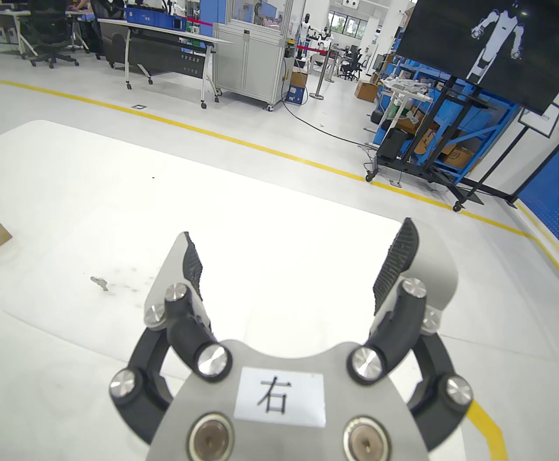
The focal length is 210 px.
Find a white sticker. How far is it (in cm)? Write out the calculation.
Pixel: (270, 396)
Edges: (238, 393), (324, 401)
Size in the image = √((324 - 238)² + (401 - 393)²) = 86 px
Physical size ≈ 2.1 cm
Distance = focal length × physical size / size in the image = 210 × 2.1 / 86 = 5.1 cm
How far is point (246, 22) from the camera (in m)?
2.42
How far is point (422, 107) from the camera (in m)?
2.45
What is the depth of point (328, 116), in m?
3.15
